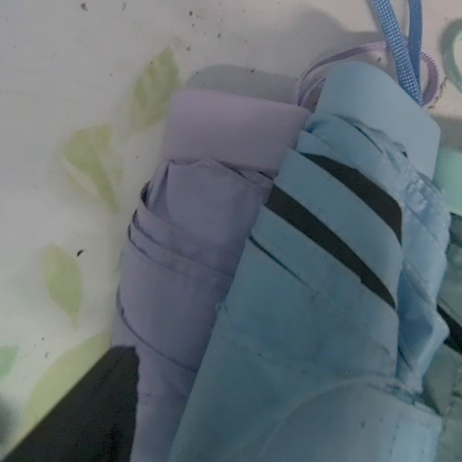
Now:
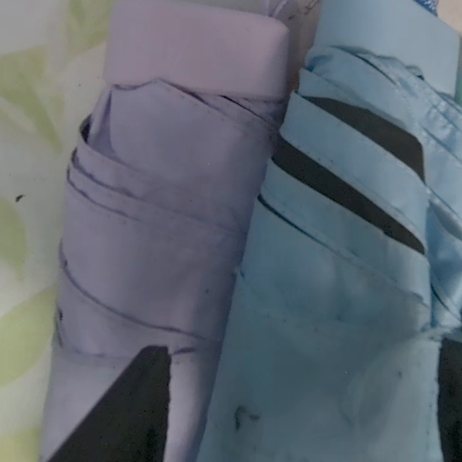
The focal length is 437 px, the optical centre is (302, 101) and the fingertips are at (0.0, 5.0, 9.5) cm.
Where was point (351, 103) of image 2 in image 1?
[342, 162]
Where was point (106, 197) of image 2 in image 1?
[161, 255]
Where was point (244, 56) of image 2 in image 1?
[275, 137]
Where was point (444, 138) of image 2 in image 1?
[419, 211]
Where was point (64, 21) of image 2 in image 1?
[129, 103]
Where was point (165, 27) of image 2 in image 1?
[214, 113]
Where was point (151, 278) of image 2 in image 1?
[194, 327]
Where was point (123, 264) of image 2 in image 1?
[172, 313]
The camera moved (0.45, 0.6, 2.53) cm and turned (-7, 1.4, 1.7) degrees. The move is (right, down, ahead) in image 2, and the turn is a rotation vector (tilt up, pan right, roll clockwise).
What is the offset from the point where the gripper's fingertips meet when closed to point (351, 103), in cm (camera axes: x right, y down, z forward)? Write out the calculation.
Match in image 1: (342, 162)
Lens distortion: small, but non-square pixels can throw off triangulation
Estimated depth ≈ 11.2 cm
Right of the camera = (x - centre x) · depth / focal length = (351 - 302) · 11.2 / 437 = 1.3 cm
Down from the camera = (y - centre y) · depth / focal length = (103 - 101) · 11.2 / 437 = 0.1 cm
From the fingertips = (right, down, depth) - fingertips = (1.3, 0.1, 11.2) - (0.0, 5.0, 9.5) = (1.3, -4.9, 1.7) cm
Between the fingers? no
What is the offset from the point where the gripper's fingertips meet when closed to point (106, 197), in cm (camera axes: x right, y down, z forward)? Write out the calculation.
Match in image 1: (161, 255)
Lens distortion: small
With the camera's turn undone = (161, 255) rotated by (7, -1.4, -1.7) degrees = (158, 202)
Shift in x = 158 - 106 = 52 px
Pixels from centre = 158 - 302 = -144 px
Depth = (focal length · move right - pixels from centre · move ahead) / shift = (437 · 0.45 - (-144) · 2.53) / 52 = (196.65 - (-364.32)) / 52 = 560.97 / 52 = 10.8 cm
Right of the camera ≈ -4.8 cm
Down from the camera ≈ 2.2 cm
From the fingertips = (right, down, depth) - fingertips = (-4.8, 2.2, 10.8) - (0.0, 5.0, 9.5) = (-4.8, -2.8, 1.3) cm
Between the fingers? no
